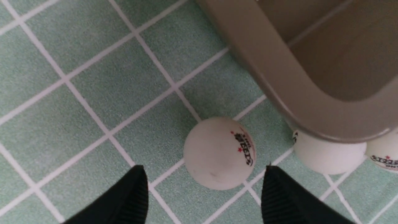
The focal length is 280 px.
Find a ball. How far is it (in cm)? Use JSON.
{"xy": [218, 152], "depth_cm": 13.9}
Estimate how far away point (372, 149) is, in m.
0.178
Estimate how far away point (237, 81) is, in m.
0.181
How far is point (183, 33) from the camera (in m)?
0.175
